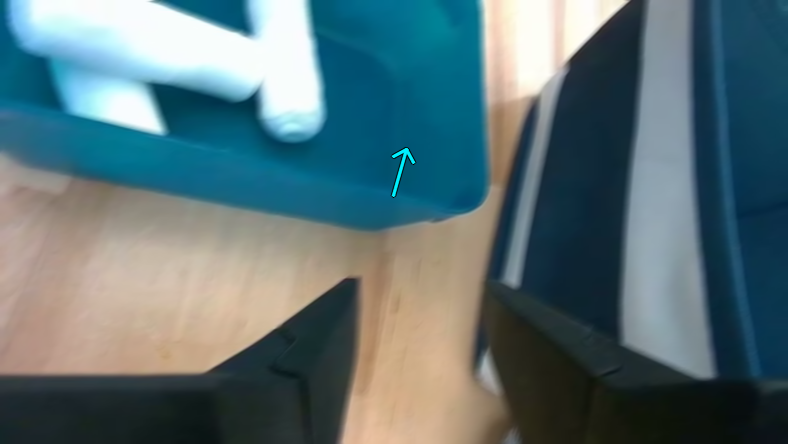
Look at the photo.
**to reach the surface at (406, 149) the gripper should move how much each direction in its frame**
left: 0.2 cm, up: 1.6 cm, forward: 13.1 cm

